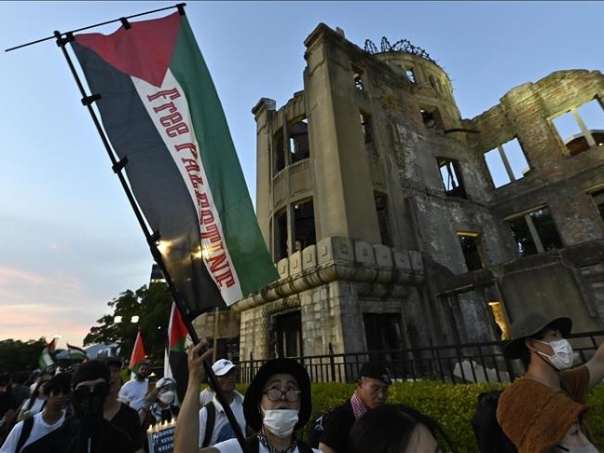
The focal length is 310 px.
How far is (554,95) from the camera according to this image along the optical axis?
678 inches

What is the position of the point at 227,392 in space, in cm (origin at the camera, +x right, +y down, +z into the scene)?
(-87, 198, 377)

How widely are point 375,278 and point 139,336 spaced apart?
776 centimetres

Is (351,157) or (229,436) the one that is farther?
(351,157)

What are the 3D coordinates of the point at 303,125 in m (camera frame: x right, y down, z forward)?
(0.14, -6.07, 18.76)

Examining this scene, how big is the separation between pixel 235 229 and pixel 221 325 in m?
14.0

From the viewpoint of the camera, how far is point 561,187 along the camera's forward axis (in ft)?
51.1

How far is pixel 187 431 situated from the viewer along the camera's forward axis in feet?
5.68

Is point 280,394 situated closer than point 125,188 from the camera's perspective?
Yes

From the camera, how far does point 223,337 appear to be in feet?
51.3

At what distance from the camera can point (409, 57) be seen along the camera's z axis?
23401 mm

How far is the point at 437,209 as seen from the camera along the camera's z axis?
1506 cm

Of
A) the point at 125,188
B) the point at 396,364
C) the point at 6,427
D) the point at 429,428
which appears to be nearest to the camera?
the point at 429,428

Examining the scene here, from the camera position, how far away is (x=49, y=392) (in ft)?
10.7

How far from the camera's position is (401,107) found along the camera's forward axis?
17.7 meters

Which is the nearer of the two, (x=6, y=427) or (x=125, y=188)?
(x=125, y=188)

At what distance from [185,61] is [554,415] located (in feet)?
14.8

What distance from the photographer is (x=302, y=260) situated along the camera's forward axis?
11562mm

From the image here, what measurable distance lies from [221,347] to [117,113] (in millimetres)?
13632

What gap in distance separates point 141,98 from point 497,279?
1111 centimetres

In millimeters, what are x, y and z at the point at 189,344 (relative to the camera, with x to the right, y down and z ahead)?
(-738, 783, 2113)

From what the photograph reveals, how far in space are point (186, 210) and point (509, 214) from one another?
18981mm

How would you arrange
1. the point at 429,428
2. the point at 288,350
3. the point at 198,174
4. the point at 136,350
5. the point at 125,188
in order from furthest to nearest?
1. the point at 288,350
2. the point at 136,350
3. the point at 198,174
4. the point at 125,188
5. the point at 429,428
